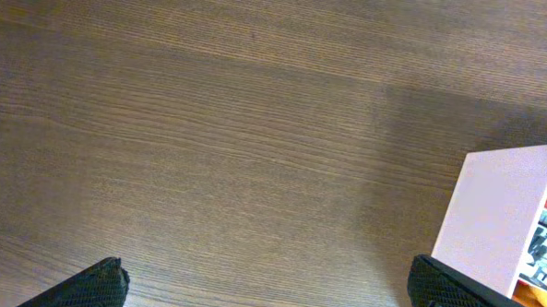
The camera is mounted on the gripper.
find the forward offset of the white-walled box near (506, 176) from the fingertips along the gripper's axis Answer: 14.5 centimetres
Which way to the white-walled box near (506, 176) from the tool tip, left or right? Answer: right
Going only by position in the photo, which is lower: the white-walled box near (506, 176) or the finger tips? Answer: the finger tips
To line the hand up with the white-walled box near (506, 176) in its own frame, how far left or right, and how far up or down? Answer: right: 19.6 centimetres; down: 4.2 centimetres
